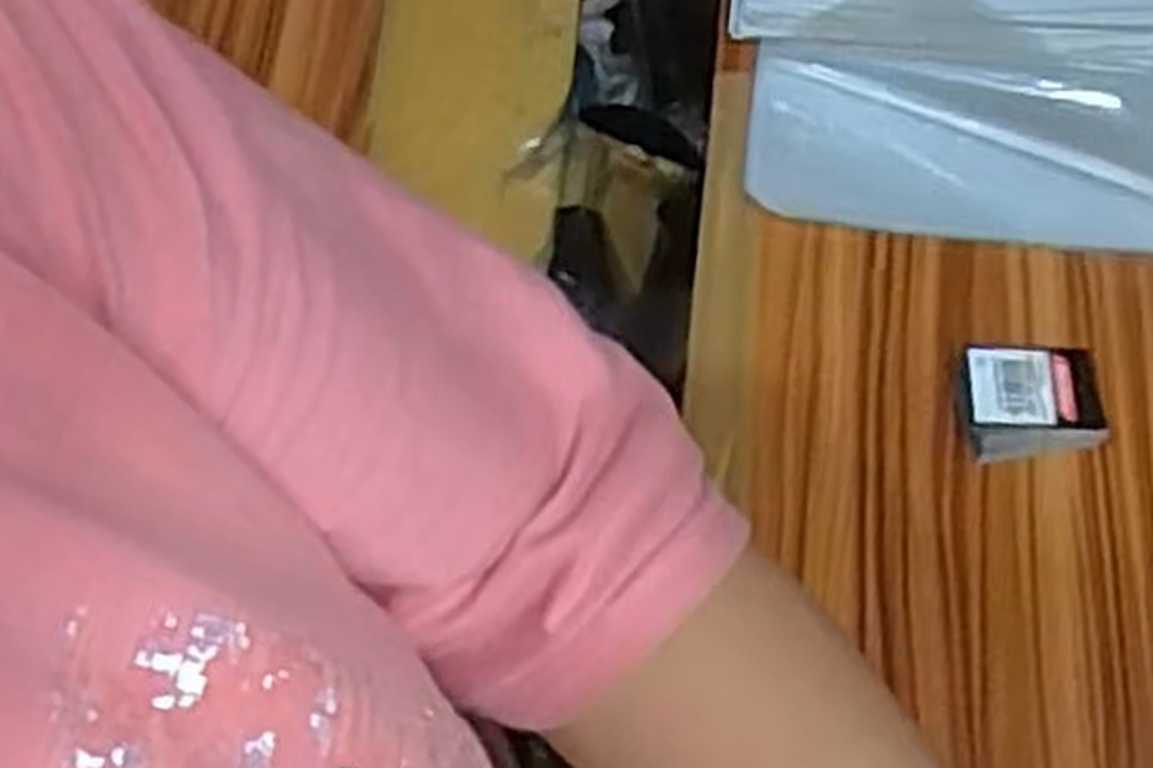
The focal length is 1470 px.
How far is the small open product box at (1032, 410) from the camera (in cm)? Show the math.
Edges: (956, 403), (1103, 403)
Physical size ≈ 6.1 cm
Size in pixels = 1103 - 956 = 147 px
Distance from the camera = focal length * physical size / size in pixels = 1470 * 6.1 / 147 = 61.0 cm
